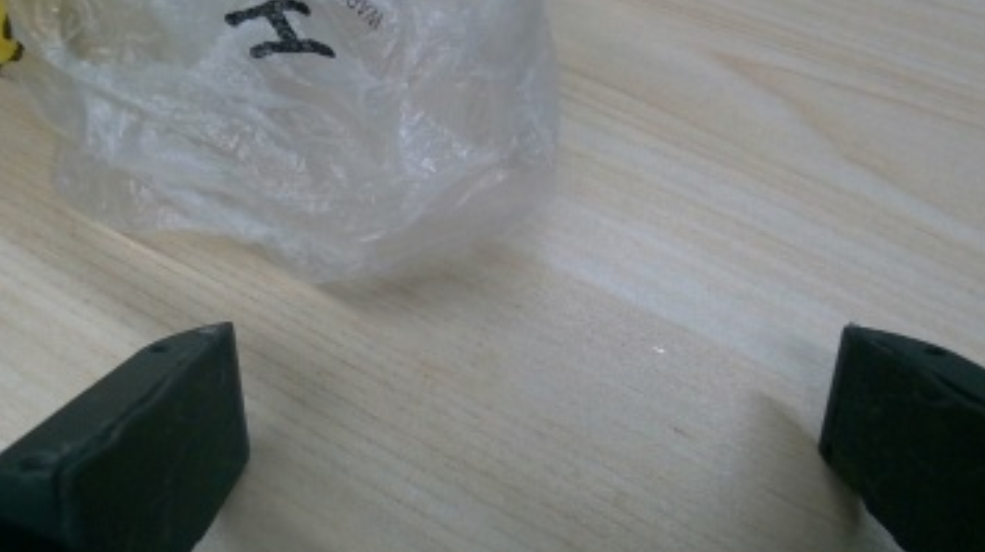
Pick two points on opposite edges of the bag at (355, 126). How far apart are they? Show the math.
Actual size ≈ 8.0 cm
Opposite edges: (54, 126), (556, 126)
Size in pixels = 556 - 54 = 502 px
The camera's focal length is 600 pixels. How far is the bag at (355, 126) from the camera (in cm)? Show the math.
Depth = focal length × actual size / size in pixels = 600 × 8.0 / 502 = 9.6 cm
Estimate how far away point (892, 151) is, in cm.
12.7
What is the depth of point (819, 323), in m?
0.109
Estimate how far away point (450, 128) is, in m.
0.093
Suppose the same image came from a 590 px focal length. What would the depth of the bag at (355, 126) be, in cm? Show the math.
Depth = focal length × actual size / size in pixels = 590 × 8.0 / 502 = 9.4 cm
